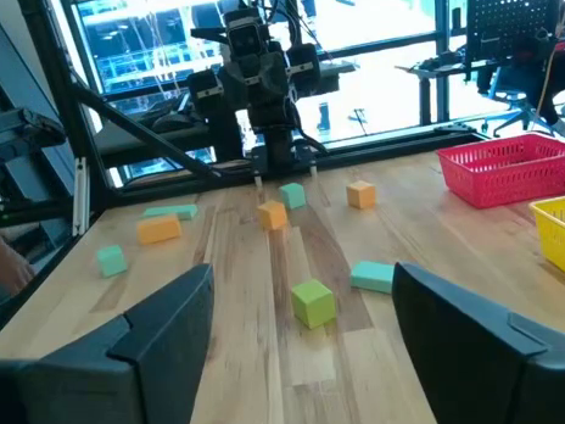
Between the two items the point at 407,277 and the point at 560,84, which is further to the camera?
the point at 560,84

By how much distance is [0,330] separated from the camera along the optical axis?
0.437m

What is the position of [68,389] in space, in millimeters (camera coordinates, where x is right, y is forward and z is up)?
(-24, 43, -20)

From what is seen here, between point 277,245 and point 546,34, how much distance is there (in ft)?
8.281

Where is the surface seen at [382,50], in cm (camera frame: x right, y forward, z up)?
(87.3, 346.3, 140.4)

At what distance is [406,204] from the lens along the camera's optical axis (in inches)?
22.91

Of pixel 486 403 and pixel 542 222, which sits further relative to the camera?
pixel 542 222

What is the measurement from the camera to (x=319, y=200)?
0.644m

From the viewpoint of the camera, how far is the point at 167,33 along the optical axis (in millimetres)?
3275

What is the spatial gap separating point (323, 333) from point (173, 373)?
299mm

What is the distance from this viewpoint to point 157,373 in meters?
0.067

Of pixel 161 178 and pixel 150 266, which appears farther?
pixel 161 178

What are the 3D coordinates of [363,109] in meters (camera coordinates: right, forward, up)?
(0.695, 3.424, 0.884)

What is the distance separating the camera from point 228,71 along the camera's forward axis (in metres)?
0.569

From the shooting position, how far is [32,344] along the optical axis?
40.4cm

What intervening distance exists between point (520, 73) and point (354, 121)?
1.252 metres

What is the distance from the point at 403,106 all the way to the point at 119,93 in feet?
8.107

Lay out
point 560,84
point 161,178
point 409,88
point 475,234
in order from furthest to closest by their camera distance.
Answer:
point 409,88 > point 560,84 > point 161,178 > point 475,234

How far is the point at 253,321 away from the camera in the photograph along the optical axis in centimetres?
38.8

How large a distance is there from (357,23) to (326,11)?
0.933 ft

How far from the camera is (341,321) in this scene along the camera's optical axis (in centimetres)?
37.0

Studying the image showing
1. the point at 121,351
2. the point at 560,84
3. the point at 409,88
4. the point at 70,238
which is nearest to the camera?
the point at 121,351

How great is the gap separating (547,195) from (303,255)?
13.10 inches
